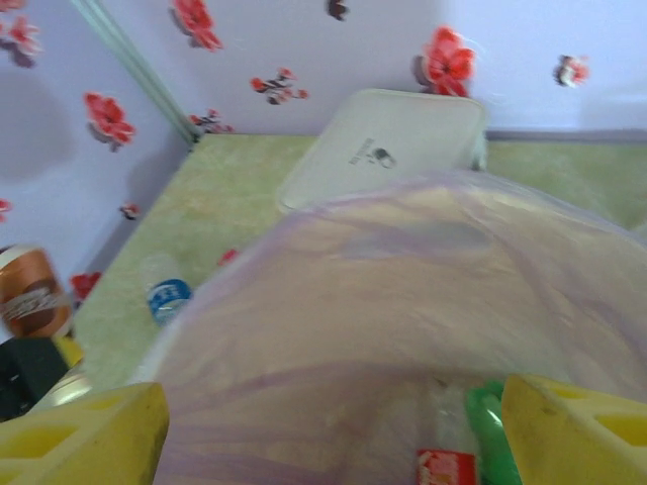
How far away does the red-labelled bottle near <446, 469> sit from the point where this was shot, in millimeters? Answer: The camera is 331 millimeters from the red-labelled bottle near <446, 469>.
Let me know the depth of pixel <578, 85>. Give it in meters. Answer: Estimated at 0.503 meters.
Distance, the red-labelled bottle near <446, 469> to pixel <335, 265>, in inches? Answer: That's roughly 8.5 inches.
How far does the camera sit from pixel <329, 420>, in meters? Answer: I'd estimate 0.355 meters.
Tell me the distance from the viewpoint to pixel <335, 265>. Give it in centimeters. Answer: About 25.4 centimeters from the camera.
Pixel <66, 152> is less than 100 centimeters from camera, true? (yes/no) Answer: Yes.
